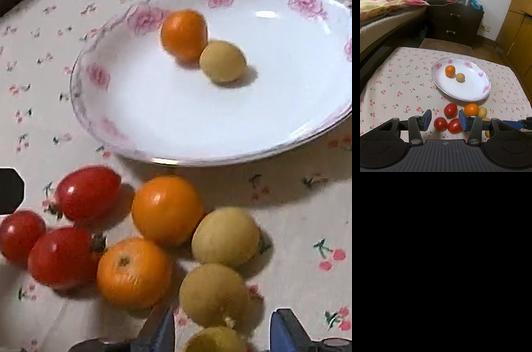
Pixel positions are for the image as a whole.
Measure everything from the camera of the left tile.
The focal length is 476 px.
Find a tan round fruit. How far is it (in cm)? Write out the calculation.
Pixel: (222, 62)
Opposite edges: (208, 78), (238, 48)
Apparent span = √((238 − 208)² + (78 − 48)²) = 42 px
True span ≈ 2.6 cm
Distance = focal length × true span / apparent span = 476 × 2.6 / 42 = 29.5 cm
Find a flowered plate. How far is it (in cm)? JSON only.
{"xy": [114, 132], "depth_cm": 25.7}
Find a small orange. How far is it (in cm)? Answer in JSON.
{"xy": [183, 35], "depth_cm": 28.9}
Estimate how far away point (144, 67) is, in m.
0.309
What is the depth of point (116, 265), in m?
0.208
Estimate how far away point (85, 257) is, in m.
0.217
